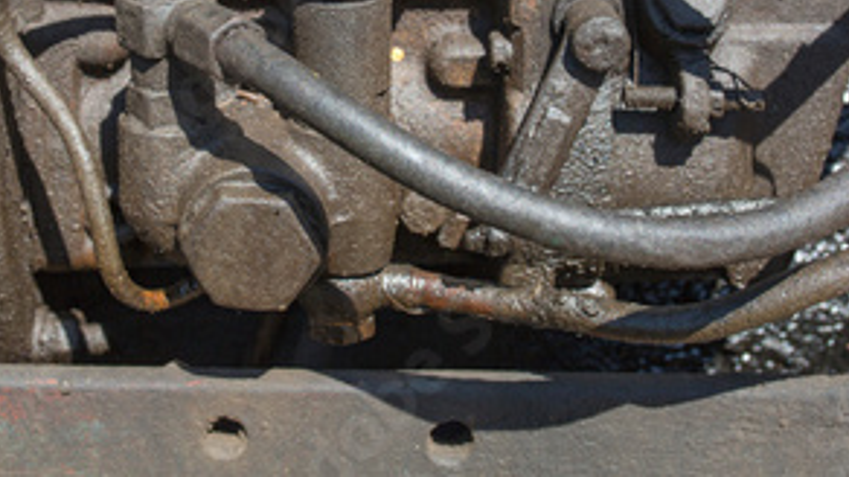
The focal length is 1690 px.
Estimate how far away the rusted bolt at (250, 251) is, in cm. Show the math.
Endpoints: (178, 241), (323, 241)
Actual size ≈ 4.3 cm
Size in the image = 323 - 178 = 145 px
Depth = focal length · actual size / size in the image = 1690 · 4.3 / 145 = 50.1 cm
